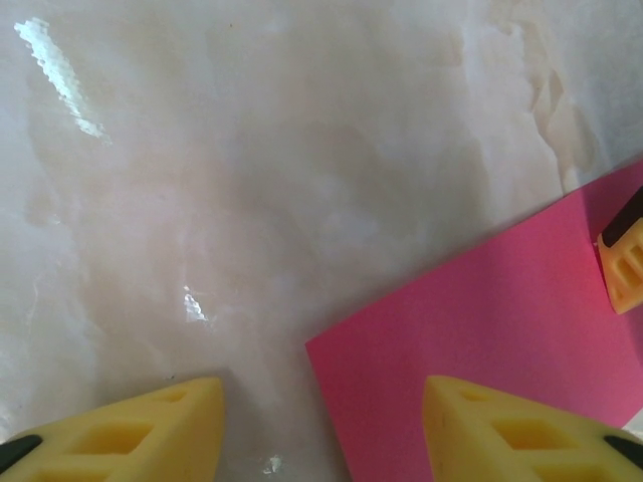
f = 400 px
Q1. the camera and the table at (251, 171) less than 20 centimeters apart? Answer yes or no.
A1. yes

Q2. At what distance from the camera does the surface at (387, 363) appear? A rough figure will do.
A2. approximately 11 centimeters

Q3. Which sits closer to the camera, the surface at (539, 17) or the surface at (240, 82), in this frame?
A3. the surface at (240, 82)

Q4. Which object lies further away from the lens, the surface at (467, 436) or the surface at (612, 388)?
A4. the surface at (612, 388)

Q5. I'd like to know the distance between the surface at (612, 388) and the table at (251, 171). A rough figure will do.
A5. approximately 17 centimeters

Q6. Can you tell how far the surface at (611, 76) is from the camera? A rough figure will do.
A6. approximately 16 centimeters

Q7. The surface at (414, 380) is how far from the camera? A rough figure will do.
A7. approximately 12 centimeters

